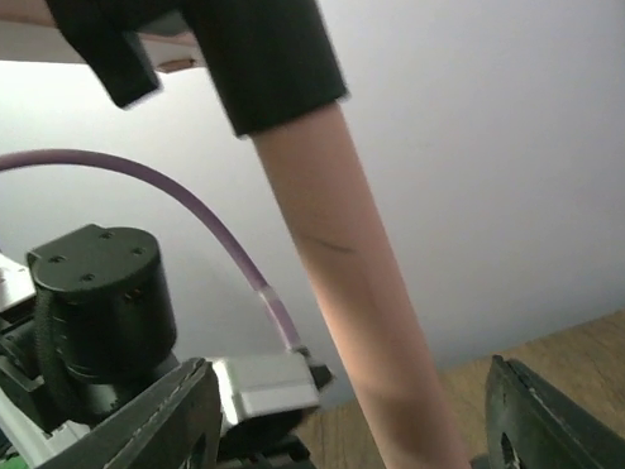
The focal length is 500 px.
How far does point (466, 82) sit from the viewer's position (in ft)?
2.138

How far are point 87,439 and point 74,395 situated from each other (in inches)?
9.05

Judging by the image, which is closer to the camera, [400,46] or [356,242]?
[356,242]

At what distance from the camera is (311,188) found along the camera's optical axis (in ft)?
0.304

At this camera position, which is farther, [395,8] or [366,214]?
[395,8]

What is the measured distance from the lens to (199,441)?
0.285 ft

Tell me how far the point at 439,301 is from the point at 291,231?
67.8 cm

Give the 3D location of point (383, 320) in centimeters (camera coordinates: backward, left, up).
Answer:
(-10.0, -1.5, -1.7)

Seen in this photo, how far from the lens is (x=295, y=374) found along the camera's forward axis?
19.8 cm

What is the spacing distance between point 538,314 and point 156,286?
65.3 centimetres

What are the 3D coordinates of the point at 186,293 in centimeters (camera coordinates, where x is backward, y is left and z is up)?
(-76.1, 18.8, -8.9)

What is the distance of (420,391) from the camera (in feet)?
0.345

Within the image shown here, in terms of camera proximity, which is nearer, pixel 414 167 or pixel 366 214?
pixel 366 214

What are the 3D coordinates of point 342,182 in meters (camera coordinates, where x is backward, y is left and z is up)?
(-0.093, -0.006, 0.010)

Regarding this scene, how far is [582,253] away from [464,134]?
0.255m

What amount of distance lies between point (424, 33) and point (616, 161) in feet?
1.083

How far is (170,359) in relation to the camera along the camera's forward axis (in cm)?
27.8

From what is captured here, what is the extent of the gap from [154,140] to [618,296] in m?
0.720

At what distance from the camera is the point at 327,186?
0.093 m

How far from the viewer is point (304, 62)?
0.283ft

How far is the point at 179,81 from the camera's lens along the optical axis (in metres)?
0.671

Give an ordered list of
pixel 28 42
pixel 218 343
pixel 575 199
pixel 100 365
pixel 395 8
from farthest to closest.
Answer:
pixel 218 343 > pixel 575 199 > pixel 395 8 > pixel 100 365 > pixel 28 42

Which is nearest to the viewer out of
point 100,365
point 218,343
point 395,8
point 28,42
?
point 28,42
